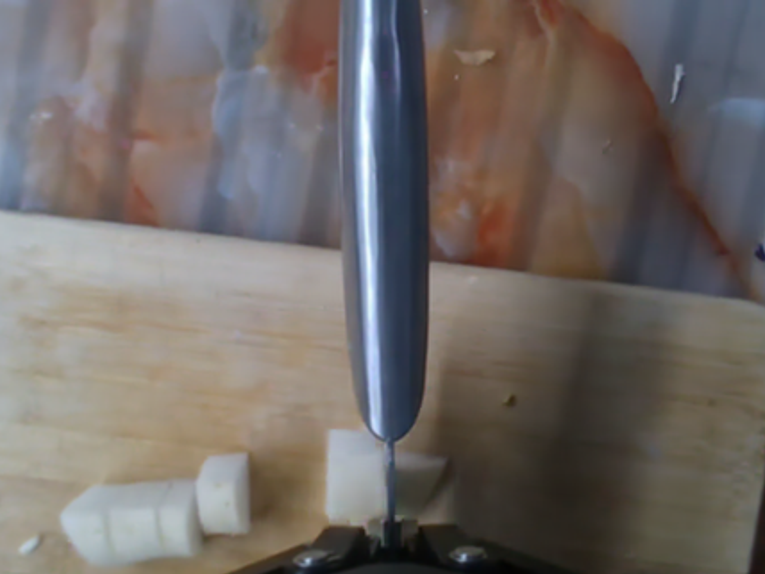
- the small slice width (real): 0.018 m
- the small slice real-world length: 0.027 m
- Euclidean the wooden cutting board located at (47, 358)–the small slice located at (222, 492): 0.088 m
